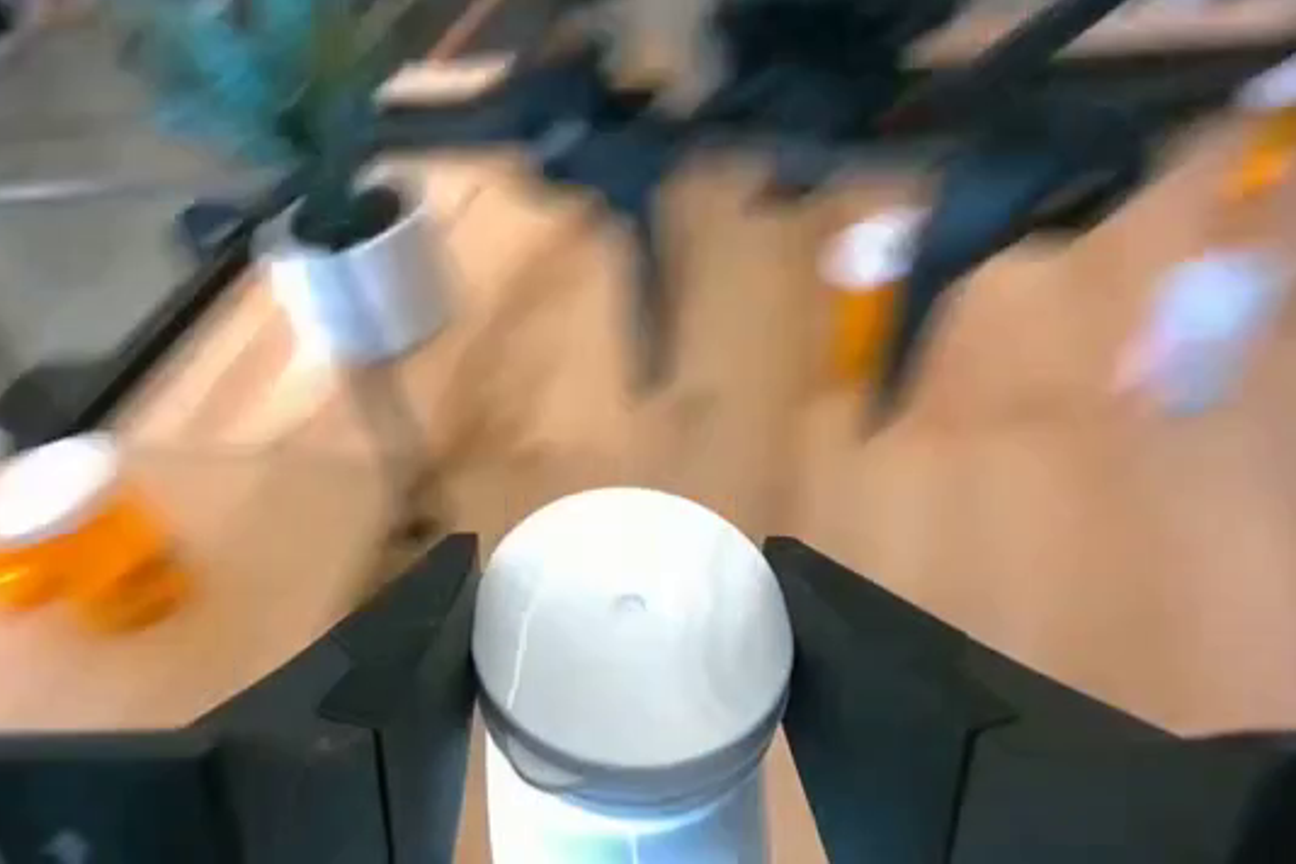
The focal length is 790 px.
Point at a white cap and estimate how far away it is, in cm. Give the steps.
Pixel: (632, 632)
Endpoints: (474, 645), (792, 645)
Apparent size = 792 - 474 = 318 px
Real size ≈ 3.6 cm
Depth = focal length * real size / apparent size = 790 * 3.6 / 318 = 8.9 cm
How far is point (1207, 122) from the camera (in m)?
0.481
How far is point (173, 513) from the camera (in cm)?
34.1
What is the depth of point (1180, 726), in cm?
25.1
